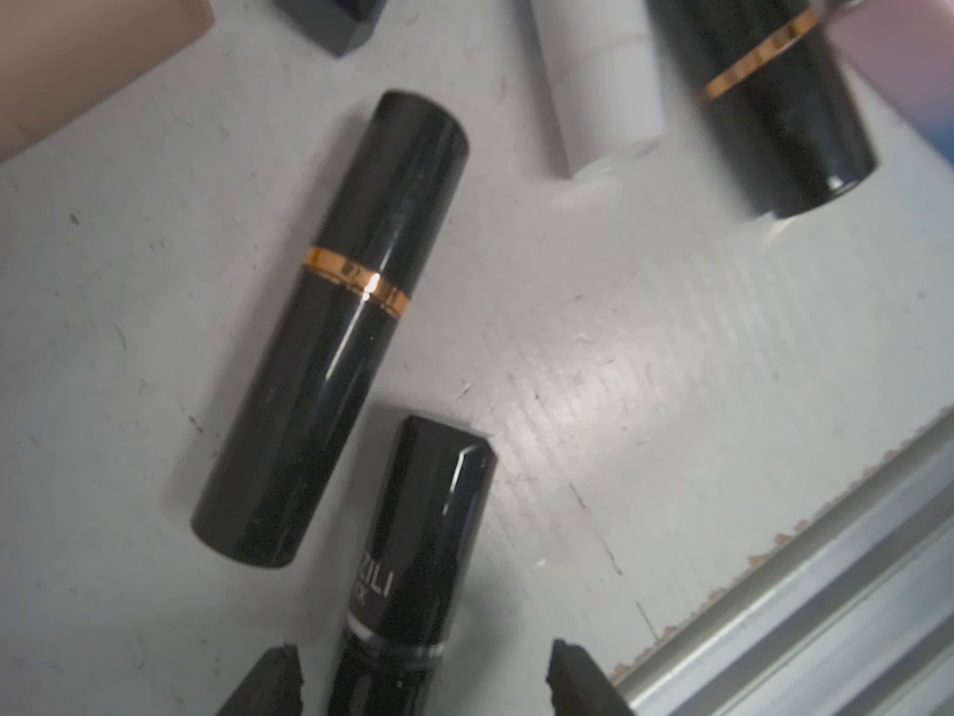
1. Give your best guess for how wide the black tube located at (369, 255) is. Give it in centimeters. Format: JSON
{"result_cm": 1.9}
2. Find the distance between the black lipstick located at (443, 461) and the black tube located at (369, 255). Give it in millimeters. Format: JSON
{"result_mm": 37}
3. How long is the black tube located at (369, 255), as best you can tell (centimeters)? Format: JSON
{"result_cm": 8.2}
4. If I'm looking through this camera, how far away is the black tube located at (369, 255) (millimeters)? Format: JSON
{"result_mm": 85}
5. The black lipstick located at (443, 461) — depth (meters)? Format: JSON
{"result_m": 0.092}
